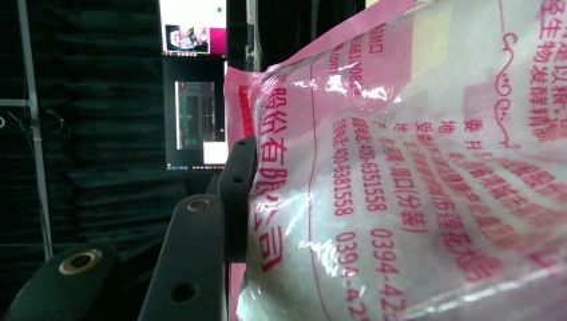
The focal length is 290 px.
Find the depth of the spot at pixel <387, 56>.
0.122 metres or so.
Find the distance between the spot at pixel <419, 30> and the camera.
Somewhere near 0.118 metres.
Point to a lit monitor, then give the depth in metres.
<194, 100>, 2.043 metres
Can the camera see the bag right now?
yes
